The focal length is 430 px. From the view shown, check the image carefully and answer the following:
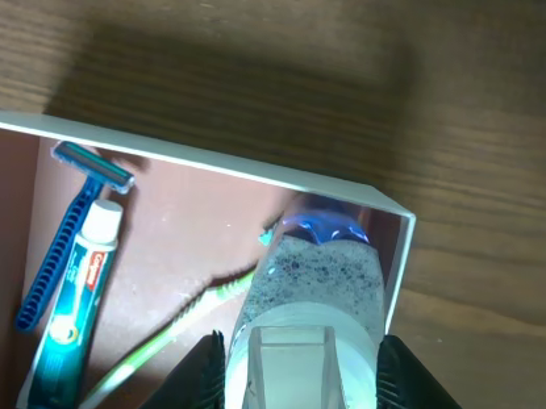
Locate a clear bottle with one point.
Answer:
(312, 275)

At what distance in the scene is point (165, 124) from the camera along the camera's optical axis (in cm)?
23.6

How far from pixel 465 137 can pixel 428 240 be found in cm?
6.1

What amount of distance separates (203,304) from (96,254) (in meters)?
0.064

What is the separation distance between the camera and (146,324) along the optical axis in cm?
25.2

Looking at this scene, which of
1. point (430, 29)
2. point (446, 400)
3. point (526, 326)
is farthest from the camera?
point (526, 326)

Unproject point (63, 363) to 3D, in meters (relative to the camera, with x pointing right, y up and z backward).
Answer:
(-0.116, -0.089, -0.242)

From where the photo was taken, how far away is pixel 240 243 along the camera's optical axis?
0.241 meters

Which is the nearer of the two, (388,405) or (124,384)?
(388,405)

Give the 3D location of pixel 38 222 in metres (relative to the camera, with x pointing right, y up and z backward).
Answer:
(-0.130, -0.010, -0.245)

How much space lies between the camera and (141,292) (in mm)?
249

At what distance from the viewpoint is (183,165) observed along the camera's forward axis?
236 mm

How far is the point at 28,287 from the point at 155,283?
0.073 meters

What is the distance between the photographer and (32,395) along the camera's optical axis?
25.3 cm

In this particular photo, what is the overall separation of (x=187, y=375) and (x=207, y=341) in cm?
1.6

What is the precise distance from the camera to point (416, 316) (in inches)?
9.74

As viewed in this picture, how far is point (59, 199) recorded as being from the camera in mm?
242

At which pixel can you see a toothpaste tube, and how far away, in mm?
(62,334), 236 mm

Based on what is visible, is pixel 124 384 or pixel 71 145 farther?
pixel 124 384
